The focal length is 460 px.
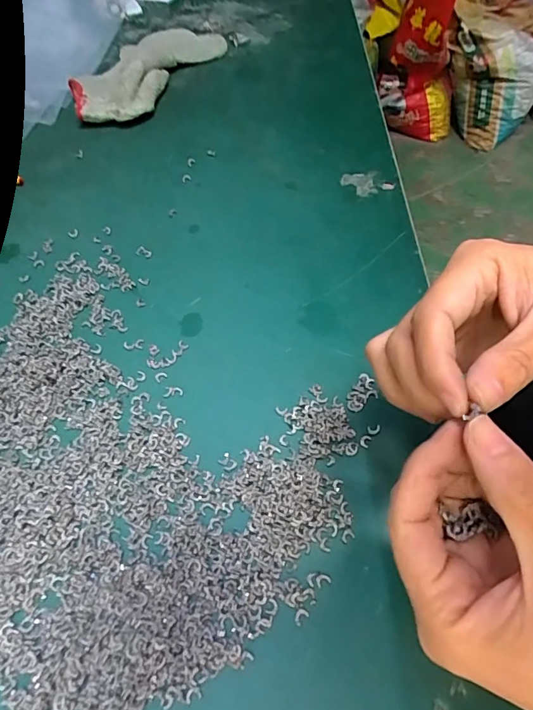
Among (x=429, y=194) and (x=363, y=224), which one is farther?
(x=429, y=194)

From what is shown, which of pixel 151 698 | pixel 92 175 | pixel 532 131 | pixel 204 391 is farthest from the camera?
pixel 532 131

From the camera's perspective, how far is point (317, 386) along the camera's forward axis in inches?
11.98

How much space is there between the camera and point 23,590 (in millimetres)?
245

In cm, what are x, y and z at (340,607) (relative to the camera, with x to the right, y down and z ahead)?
(3.8, 13.0, 24.0)

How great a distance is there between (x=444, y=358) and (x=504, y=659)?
3.70 inches

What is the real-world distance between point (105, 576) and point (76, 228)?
0.918ft

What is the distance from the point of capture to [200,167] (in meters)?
0.433

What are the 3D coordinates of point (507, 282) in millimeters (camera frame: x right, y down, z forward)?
(95, -29, 183)

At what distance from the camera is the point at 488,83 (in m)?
1.592

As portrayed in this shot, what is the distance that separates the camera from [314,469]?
27.5 cm

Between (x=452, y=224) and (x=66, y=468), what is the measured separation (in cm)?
146.7

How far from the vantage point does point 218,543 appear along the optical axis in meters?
0.255

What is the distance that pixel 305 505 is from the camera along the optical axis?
263 mm

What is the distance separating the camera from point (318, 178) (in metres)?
0.417

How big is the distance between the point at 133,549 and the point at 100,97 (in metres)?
0.435

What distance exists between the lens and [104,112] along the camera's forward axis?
0.462 m

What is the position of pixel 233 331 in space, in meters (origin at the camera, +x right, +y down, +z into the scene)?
(-0.024, -0.017, 0.334)

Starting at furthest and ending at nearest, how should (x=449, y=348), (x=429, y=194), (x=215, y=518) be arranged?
(x=429, y=194), (x=215, y=518), (x=449, y=348)

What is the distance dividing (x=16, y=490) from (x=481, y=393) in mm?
254

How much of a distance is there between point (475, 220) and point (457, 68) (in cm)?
58.9

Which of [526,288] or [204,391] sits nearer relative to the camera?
[526,288]

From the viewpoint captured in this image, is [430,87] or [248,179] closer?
[248,179]
